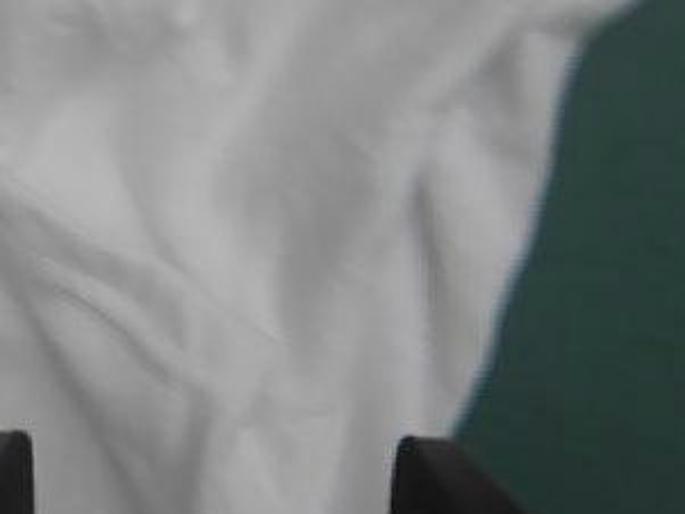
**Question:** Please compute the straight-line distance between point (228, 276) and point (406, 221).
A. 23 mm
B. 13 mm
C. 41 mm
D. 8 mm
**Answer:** C. 41 mm

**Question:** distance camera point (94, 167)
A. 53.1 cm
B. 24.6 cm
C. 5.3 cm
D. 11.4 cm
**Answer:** B. 24.6 cm

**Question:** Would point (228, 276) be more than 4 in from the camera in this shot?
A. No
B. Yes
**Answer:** B. Yes

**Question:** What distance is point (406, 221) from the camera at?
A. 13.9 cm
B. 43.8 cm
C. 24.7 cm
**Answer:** C. 24.7 cm

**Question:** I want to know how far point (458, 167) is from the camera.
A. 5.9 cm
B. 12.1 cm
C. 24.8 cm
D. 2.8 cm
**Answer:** C. 24.8 cm

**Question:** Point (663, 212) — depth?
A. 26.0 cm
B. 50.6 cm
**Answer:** A. 26.0 cm

